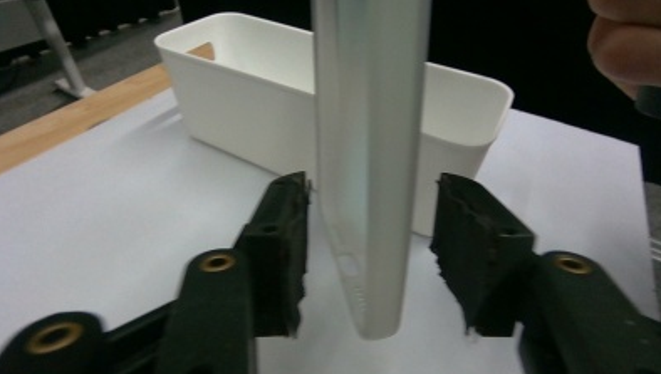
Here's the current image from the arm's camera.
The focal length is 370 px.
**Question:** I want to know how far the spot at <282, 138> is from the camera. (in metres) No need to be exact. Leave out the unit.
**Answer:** 0.29

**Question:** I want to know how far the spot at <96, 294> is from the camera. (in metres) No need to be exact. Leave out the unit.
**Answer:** 0.24

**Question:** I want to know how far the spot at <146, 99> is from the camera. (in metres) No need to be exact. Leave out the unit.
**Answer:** 0.41

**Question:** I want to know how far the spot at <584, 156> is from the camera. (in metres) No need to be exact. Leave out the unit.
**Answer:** 0.37

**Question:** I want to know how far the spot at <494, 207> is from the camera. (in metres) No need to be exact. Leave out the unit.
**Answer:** 0.08

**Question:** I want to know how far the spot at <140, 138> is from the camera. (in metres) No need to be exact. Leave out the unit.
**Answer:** 0.36

